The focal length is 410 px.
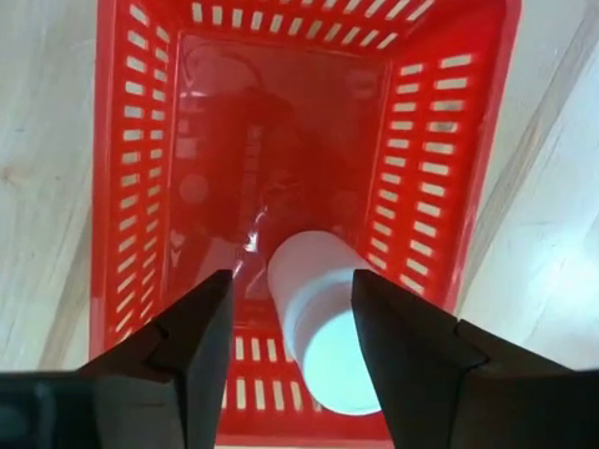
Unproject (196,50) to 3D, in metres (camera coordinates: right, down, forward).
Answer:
(-0.039, -0.066, 0.152)

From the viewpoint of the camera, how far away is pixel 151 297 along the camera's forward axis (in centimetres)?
16.0

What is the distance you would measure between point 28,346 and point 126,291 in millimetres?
82

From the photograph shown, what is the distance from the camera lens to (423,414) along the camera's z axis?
0.238 feet

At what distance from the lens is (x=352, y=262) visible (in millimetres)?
139

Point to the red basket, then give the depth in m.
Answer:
(302,187), 0.174 m

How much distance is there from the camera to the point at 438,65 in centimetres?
14.0

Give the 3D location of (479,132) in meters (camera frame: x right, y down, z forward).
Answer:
(0.052, -0.027, 0.123)

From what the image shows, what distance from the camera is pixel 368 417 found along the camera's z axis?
0.15 m

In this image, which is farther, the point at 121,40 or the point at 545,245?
the point at 545,245

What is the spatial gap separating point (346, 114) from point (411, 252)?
6.2 centimetres

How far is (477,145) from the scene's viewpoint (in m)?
0.12

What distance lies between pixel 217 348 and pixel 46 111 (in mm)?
127

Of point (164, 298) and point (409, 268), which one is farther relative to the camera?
point (164, 298)

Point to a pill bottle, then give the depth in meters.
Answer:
(322,317), 0.117 meters

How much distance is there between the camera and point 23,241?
16.0 cm

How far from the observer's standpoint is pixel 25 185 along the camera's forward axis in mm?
155

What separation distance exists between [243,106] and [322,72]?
34mm

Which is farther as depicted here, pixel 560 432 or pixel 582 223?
pixel 582 223
